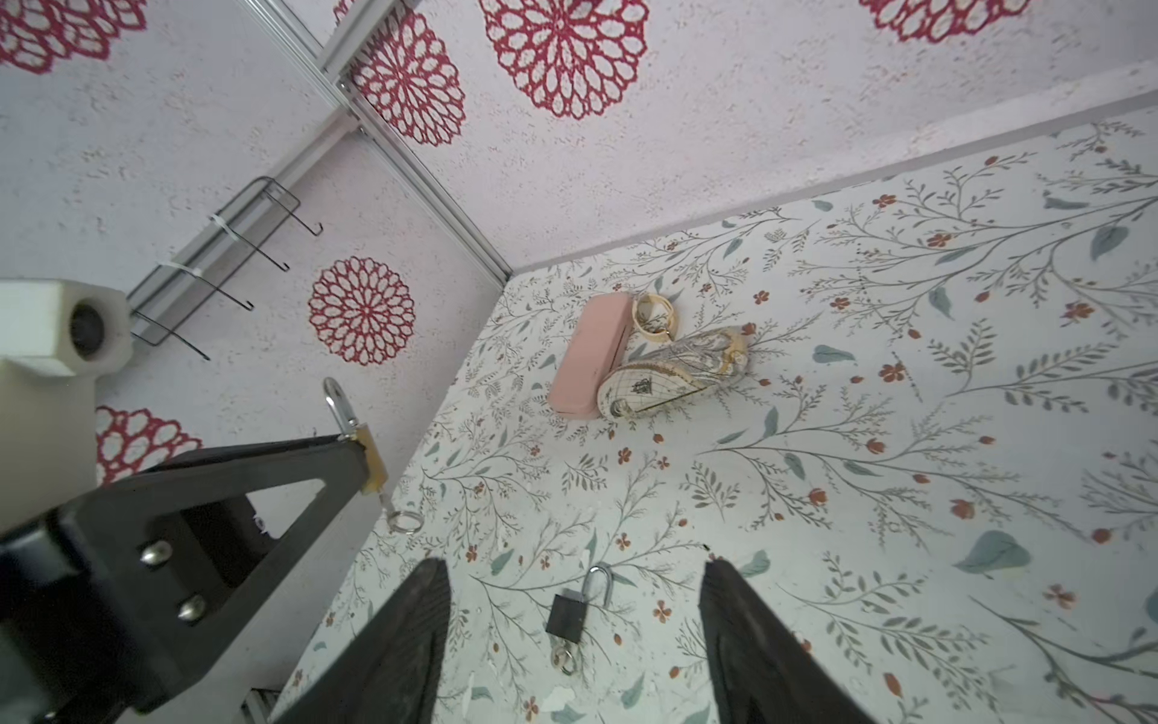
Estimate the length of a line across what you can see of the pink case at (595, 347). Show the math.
Actual size ≈ 16.6 cm
Opposite edges: (568, 418), (616, 293)
Size in pixels = sqrt((616 - 568)^2 + (418 - 293)^2) = 134 px
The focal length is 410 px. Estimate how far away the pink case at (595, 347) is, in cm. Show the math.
Distance = focal length * actual size / size in pixels = 410 * 16.6 / 134 = 50.8 cm
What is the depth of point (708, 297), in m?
0.473
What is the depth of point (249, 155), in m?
0.568
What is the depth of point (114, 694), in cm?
12.7
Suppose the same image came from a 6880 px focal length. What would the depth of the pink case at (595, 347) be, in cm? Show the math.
Distance = focal length * actual size / size in pixels = 6880 * 16.6 / 134 = 852.3 cm
